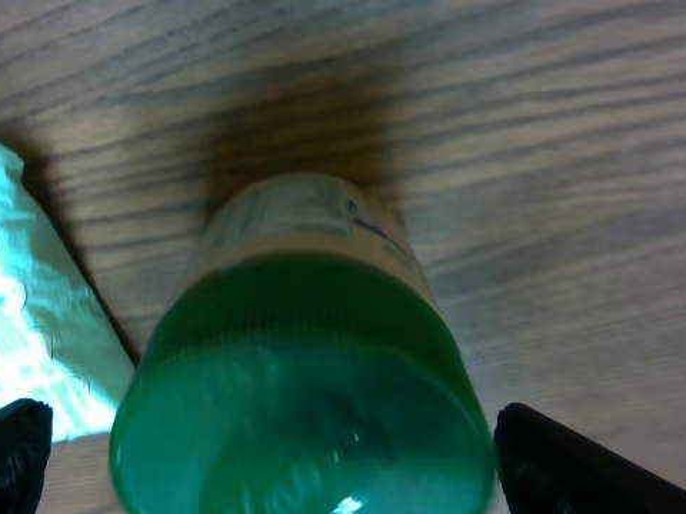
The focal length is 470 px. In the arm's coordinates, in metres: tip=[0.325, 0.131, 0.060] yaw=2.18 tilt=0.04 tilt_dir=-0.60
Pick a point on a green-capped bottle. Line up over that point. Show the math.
Green-capped bottle: at (300, 386)
Where the gripper would land: (284, 273)
Offset right in the image: about 0.005 m
Offset up in the image: about 0.025 m (as if seen from straight overhead; perspective puts the point's pixel below the landing spot)
Image right, in the arm's axes = (cos(yaw), sin(yaw)) = (cos(2.18), sin(2.18)) = (-0.572, 0.820)
Image up, in the arm's axes = (-sin(yaw), cos(yaw)) = (-0.820, -0.572)
Move = offset right * image right + offset up * image up = 0.005 * (-0.572, 0.820) + 0.025 * (-0.820, -0.572) = (-0.023, -0.010) m
New position = tip + move = (0.325, 0.131) + (-0.023, -0.010) = (0.302, 0.121) m
Length of the move = sqrt((-0.023)^2 + (-0.010)^2) = 0.025 m
Lined up already (within 0.02 m)? 0.025 >= 0.02, so no
